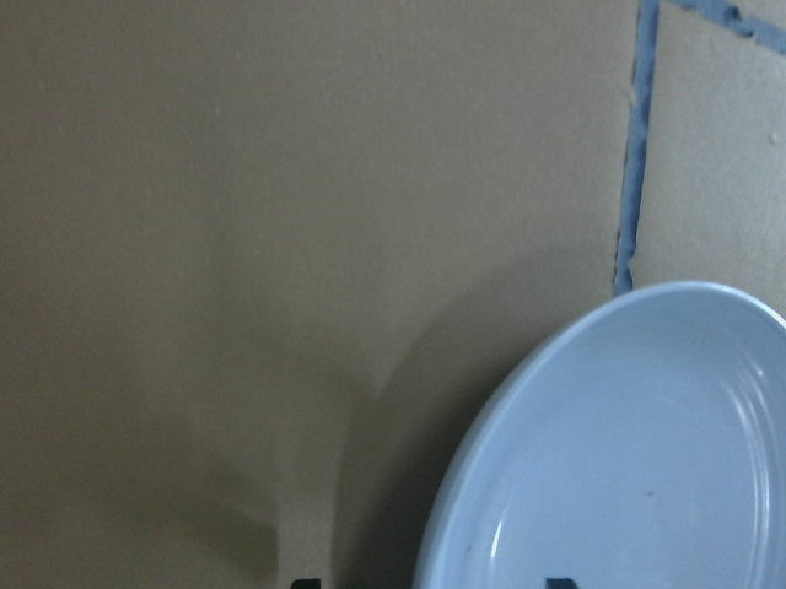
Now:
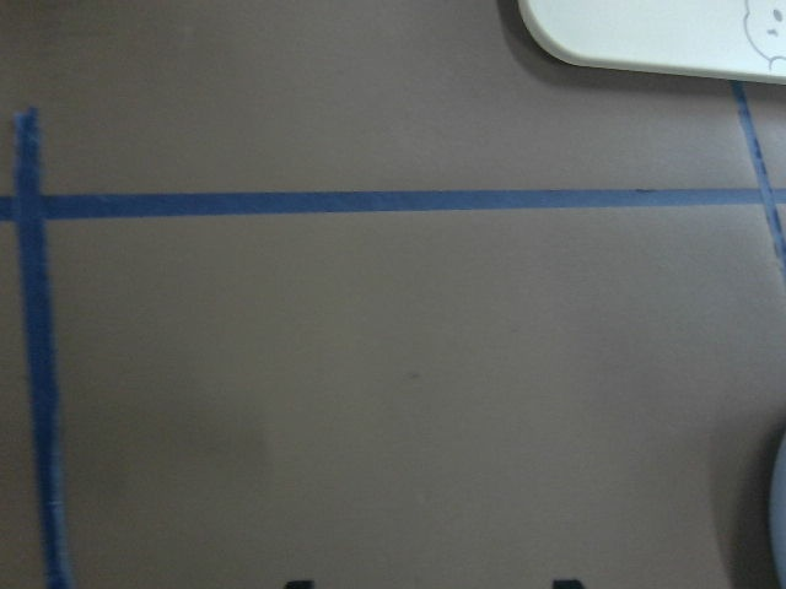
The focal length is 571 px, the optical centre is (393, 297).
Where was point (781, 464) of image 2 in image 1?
[489, 410]
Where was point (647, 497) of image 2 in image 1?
[207, 411]
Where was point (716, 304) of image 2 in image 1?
[483, 118]
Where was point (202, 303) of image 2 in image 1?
out of view
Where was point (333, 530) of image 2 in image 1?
out of view
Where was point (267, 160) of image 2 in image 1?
out of view
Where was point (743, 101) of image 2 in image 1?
out of view
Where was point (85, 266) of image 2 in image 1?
out of view
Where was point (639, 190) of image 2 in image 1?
out of view
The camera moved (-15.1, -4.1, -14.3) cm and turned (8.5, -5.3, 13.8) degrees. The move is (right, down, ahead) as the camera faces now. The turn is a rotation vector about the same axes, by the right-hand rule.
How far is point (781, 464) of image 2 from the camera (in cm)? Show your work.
In image 1: (489, 410)
Lens distortion: small
With the camera's turn undone = (489, 410) rotated by (-8.5, 5.3, -13.8) degrees = (585, 469)
Shift in x = 585 − 781 = -196 px
Pixels from centre = 585 − 393 = 192 px
Depth = (focal length × move right − pixels from centre × move ahead) ÷ shift = (571 × (-15.1) − 192 × (-14.3)) ÷ (-196) = (-8622.1 − (-2745.6)) ÷ (-196) = -5876.5 ÷ (-196) = 30.0 cm
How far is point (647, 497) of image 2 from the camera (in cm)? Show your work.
In image 1: (207, 411)
Lens distortion: small
With the camera's turn undone = (207, 411) rotated by (-8.5, 5.3, -13.8) degrees = (299, 534)
Shift in x = 299 − 647 = -348 px
Pixels from centre = 299 − 393 = -94 px
Depth = (focal length × move right − pixels from centre × move ahead) ÷ shift = (571 × (-15.1) − (-94) × (-14.3)) ÷ (-348) = (-8622.1 − 1344.2) ÷ (-348) = -9966.3 ÷ (-348) = 28.6 cm
